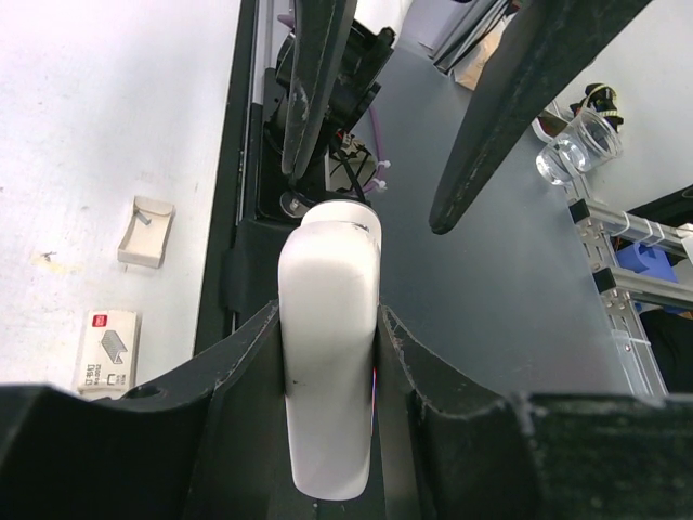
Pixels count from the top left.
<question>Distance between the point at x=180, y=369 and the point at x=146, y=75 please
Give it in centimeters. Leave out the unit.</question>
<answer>40.4</answer>
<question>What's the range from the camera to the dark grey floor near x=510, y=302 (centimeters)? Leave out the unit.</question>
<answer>50.3</answer>
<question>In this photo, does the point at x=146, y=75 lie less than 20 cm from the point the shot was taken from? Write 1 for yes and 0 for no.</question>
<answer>0</answer>
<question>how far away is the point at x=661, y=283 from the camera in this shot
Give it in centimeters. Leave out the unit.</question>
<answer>65.9</answer>
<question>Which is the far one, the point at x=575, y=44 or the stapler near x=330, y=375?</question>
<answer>stapler near x=330, y=375</answer>
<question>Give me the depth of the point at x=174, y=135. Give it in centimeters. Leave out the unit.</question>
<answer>38.7</answer>
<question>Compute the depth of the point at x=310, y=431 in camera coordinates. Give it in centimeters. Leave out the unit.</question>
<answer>13.8</answer>
